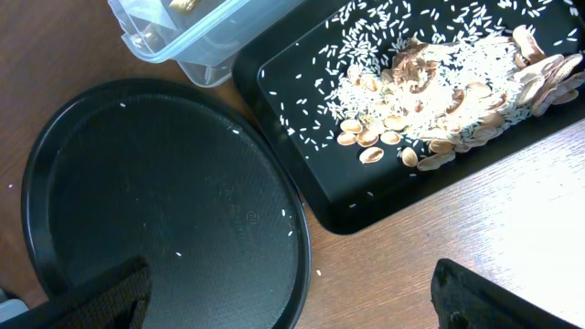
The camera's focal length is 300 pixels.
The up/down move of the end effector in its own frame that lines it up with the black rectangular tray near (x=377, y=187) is 6.9cm down.
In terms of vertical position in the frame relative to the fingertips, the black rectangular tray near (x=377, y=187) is further up.
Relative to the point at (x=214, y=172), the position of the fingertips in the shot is lower.
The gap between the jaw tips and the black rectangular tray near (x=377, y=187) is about 20.9cm.
